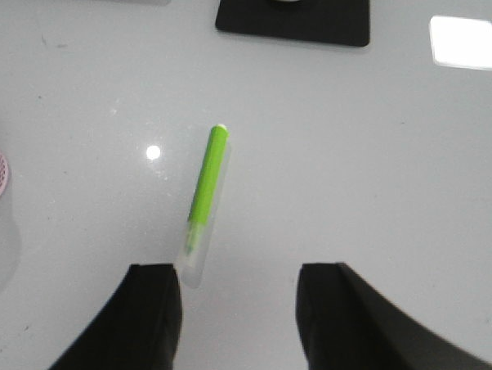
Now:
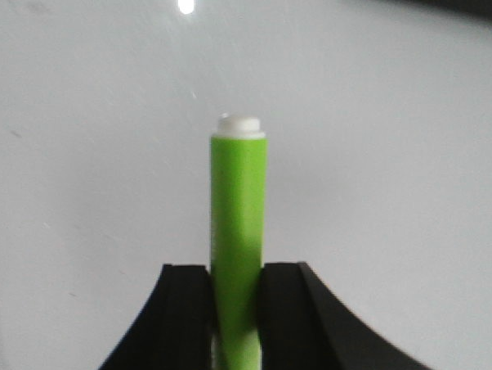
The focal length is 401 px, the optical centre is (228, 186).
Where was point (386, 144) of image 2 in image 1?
[247, 88]
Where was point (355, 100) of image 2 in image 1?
[229, 69]
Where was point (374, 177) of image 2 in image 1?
[242, 103]
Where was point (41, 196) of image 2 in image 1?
[46, 127]
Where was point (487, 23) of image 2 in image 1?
[293, 31]
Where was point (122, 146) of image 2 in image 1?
[96, 99]
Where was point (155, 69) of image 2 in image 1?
[116, 61]
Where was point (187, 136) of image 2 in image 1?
[135, 92]
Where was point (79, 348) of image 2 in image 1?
[67, 207]
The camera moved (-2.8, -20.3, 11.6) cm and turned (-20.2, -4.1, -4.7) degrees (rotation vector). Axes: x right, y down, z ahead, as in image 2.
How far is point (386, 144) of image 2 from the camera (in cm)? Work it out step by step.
Same point in image 1: (247, 88)
Lens distortion: small
Without the rotation = (247, 88) rotated by (20.2, 4.1, 4.7) degrees = (298, -81)
Disparity in y = -81 - 144 = -225 px
Pixels from centre = -81 - 186 = -267 px
Depth = (focal length · move down - pixels from centre · move ahead) / disparity = (401 · (-20.3) - (-267) · 11.6) / (-225) = (-8140.3 - (-3097.2)) / (-225) = -5043.1 / (-225) = 22.4 cm
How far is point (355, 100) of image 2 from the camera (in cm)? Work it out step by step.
Same point in image 1: (229, 69)
Lens distortion: small
Without the rotation = (229, 69) rotated by (20.2, 4.1, 4.7) degrees = (279, -109)
Disparity in y = -109 - 100 = -209 px
Pixels from centre = -109 - 186 = -295 px
Depth = (focal length · move down - pixels from centre · move ahead) / disparity = (401 · (-20.3) - (-295) · 11.6) / (-209) = (-8140.3 - (-3422)) / (-209) = -4718.3 / (-209) = 22.6 cm
